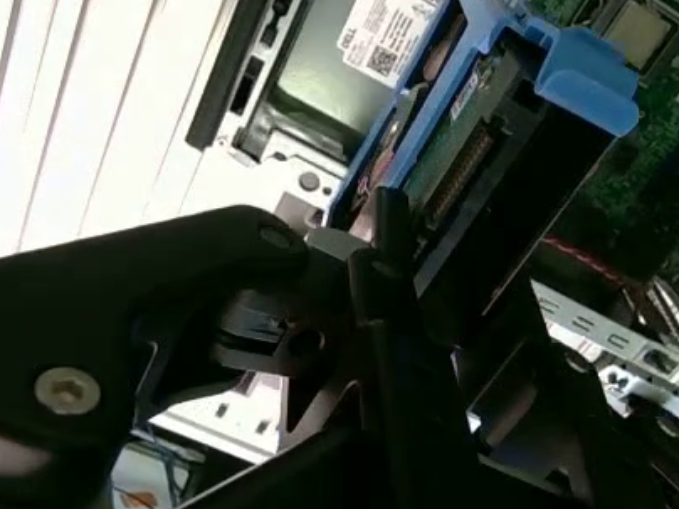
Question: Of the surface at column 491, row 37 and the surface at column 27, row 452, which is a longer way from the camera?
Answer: the surface at column 491, row 37

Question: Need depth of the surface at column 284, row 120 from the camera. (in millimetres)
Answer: 303 millimeters

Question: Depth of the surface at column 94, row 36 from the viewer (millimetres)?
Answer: 461 millimeters

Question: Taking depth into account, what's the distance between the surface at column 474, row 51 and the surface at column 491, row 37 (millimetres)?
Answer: 8 millimeters

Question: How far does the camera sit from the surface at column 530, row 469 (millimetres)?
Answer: 107 millimeters

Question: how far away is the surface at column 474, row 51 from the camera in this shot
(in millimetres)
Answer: 147 millimeters

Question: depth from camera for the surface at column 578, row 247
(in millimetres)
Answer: 338 millimeters

